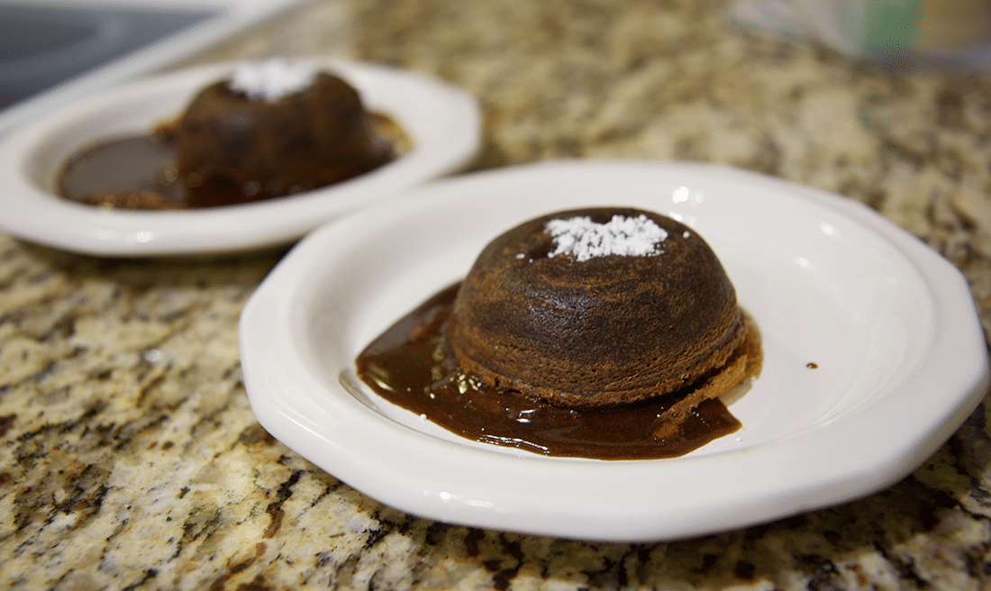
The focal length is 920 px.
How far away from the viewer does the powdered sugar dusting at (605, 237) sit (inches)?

Approximately 9.3 in.

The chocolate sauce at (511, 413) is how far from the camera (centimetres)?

Maybe 22.8 cm.

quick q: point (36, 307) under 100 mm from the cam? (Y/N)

N

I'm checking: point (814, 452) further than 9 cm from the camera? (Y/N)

Y

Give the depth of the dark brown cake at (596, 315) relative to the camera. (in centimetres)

It's roughly 22.4 cm from the lens.

